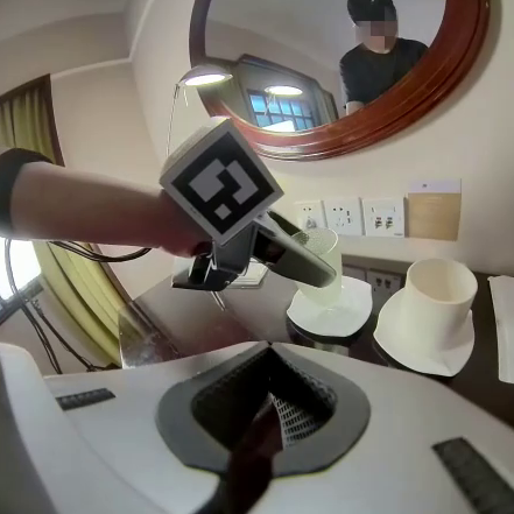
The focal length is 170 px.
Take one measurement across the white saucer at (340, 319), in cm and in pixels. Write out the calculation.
Physical size ≈ 14.2 cm
Edges: (289, 306), (371, 306)
Size in pixels = 371 - 289 = 82 px
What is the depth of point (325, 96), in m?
0.274
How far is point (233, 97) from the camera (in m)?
0.414
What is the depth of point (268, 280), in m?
0.440
